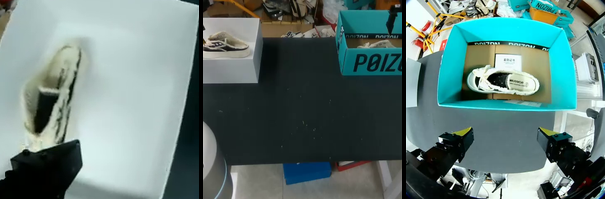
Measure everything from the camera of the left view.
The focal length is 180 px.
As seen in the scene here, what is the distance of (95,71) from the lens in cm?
35.2

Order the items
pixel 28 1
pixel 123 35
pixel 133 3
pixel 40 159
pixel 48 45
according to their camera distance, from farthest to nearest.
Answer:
pixel 48 45 > pixel 123 35 > pixel 28 1 > pixel 133 3 > pixel 40 159

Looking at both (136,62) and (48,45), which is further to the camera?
(48,45)

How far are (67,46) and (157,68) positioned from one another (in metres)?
0.186

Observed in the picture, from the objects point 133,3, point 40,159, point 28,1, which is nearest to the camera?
point 40,159

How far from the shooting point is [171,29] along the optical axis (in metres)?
0.264

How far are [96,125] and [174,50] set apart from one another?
210mm

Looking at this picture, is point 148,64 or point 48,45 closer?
point 148,64

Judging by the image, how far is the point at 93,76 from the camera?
35.2 centimetres

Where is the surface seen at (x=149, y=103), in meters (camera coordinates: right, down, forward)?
(0.093, 0.008, 0.324)

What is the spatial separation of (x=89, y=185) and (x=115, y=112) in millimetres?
163

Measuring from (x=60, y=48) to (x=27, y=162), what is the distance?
1.051ft

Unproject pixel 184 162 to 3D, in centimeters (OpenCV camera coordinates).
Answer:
(15.7, 12.7, 30.5)

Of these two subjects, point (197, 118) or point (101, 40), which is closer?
point (197, 118)

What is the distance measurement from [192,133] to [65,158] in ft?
0.953

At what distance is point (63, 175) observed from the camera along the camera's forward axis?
9.0 centimetres

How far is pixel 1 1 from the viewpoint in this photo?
1295mm

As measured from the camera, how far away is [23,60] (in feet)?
1.091

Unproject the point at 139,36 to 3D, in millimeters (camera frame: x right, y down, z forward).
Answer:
(76, -124, 330)

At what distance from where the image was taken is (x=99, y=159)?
13.27 inches

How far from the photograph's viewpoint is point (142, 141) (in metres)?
0.322

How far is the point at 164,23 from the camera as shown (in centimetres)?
25.6

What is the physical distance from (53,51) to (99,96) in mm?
144
